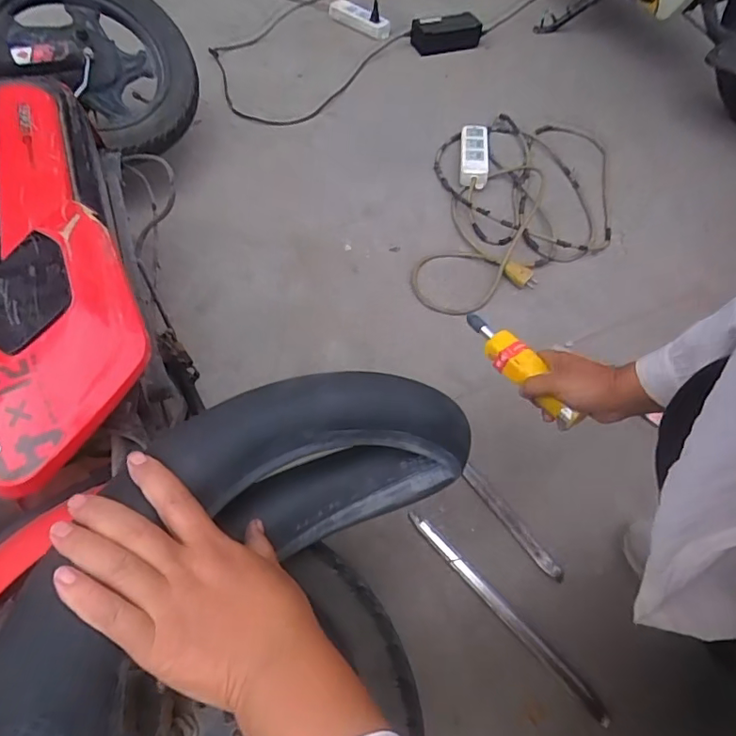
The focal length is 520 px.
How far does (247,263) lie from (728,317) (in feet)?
2.163

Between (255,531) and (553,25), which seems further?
(553,25)

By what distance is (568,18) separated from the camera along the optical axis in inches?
60.15

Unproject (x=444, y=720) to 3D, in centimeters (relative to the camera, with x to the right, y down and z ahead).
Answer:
(8.1, 37.1, 55.2)

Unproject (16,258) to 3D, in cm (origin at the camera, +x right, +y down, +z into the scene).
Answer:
(-31.9, -10.0, 47.7)

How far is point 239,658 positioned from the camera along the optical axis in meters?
0.284

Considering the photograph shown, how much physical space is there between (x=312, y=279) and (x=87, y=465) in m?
0.441

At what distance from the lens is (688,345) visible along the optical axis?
18.48 inches

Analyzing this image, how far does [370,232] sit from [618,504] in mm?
589

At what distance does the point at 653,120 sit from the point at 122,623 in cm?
141.4

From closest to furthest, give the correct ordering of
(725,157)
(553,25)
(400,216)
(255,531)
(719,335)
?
(255,531)
(719,335)
(400,216)
(725,157)
(553,25)

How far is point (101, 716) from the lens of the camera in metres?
0.255

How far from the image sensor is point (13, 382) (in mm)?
412

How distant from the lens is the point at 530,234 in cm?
93.6

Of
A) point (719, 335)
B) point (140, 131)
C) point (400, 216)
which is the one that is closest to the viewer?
point (719, 335)

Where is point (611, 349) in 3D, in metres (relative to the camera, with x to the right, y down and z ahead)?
(0.405, -0.031, 0.872)

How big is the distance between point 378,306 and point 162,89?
1.766 feet

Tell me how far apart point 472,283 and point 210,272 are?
17.18 inches

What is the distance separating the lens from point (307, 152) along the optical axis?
1081mm

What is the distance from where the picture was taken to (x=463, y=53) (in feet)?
4.665

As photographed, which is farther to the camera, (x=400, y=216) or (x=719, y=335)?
(x=400, y=216)

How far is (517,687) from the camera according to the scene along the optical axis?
1.860 feet

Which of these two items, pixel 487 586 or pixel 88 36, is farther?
pixel 88 36
